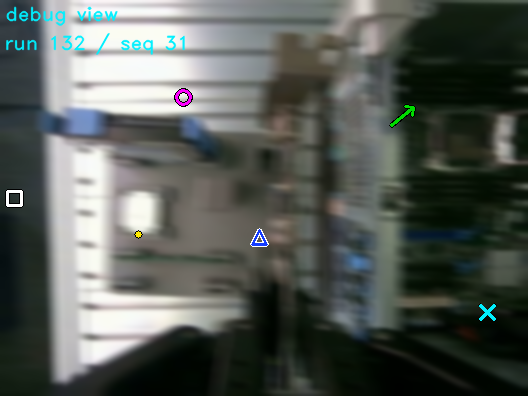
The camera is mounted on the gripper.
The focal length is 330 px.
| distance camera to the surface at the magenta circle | 409 millimetres |
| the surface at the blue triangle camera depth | 412 millimetres |
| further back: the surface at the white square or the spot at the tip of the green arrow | The surface at the white square |
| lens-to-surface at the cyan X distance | 398 millimetres |
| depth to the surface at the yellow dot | 393 millimetres |
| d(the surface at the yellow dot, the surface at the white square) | 1264 millimetres |
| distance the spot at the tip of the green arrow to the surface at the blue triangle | 249 millimetres |
